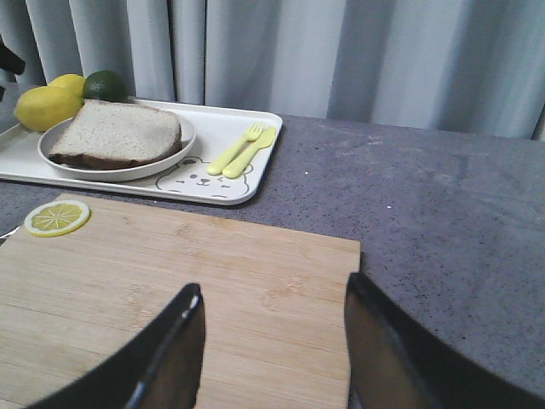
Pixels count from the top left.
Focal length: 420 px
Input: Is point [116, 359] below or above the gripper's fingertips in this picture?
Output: Point [116, 359] appears below the gripper's fingertips in the picture.
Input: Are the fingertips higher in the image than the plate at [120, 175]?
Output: No.
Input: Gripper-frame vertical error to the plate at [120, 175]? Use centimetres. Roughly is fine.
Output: In the gripper frame, the vertical correction needed to align with the plate at [120, 175] is 8 centimetres down.
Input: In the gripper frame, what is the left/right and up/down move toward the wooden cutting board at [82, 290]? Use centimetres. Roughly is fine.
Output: Move the gripper 16 centimetres to the left and 12 centimetres down.
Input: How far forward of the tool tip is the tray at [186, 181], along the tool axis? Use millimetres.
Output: 392 millimetres forward.
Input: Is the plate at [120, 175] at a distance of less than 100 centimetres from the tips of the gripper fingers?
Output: Yes.
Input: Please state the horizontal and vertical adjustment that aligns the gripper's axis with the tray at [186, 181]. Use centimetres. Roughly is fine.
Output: To center the tray at [186, 181] on the tool axis, the gripper moves 11 centimetres to the left and 9 centimetres down.
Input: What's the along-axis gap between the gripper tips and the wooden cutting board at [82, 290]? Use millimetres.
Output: That'd be 198 millimetres.
